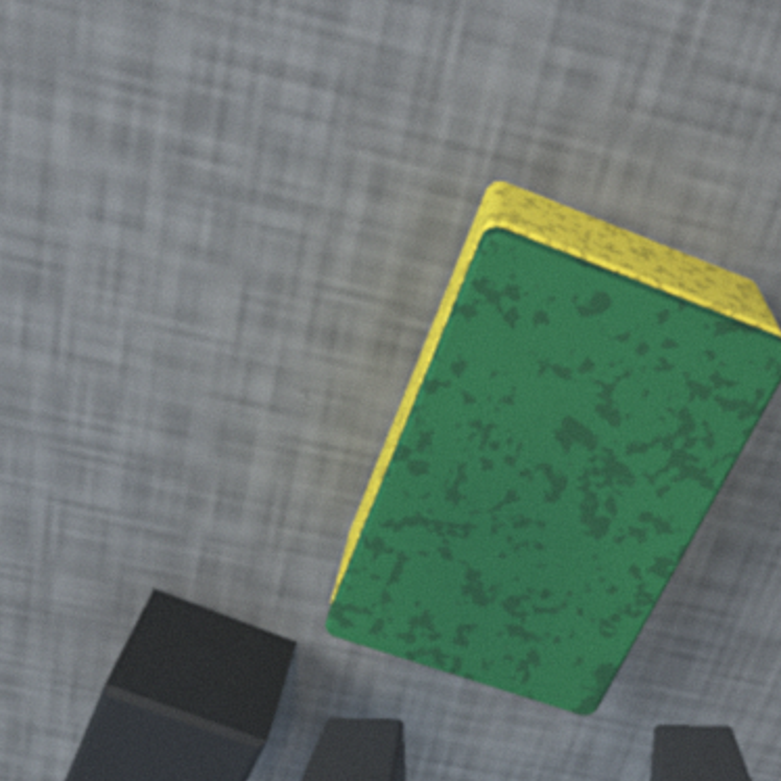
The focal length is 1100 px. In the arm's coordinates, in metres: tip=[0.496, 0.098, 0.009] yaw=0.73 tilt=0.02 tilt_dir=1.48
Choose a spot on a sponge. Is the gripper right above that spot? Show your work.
Sponge: at (554, 452)
Where the gripper would land: (528, 486)
Offset right in the picture ≈ 0.004 m
Offset up in the picture ≈ 0.007 m
Picture right, in the arm's axes = (cos(yaw), sin(yaw)) = (cos(0.73), sin(0.73)) = (0.745, 0.667)
Picture up, in the arm's axes = (-sin(yaw), cos(yaw)) = (-0.667, 0.745)
Move = offset right × picture right + offset up × picture up = 0.004 × (0.745, 0.667) + 0.007 × (-0.667, 0.745) = (-0.002, 0.008) m
New position = tip + move = (0.496, 0.098) + (-0.002, 0.008) = (0.494, 0.106) m
Length of the move = √((-0.002)² + 0.008²) = 0.008 m
Lined up (within 0.02 m)? 0.008 < 0.02, so yes
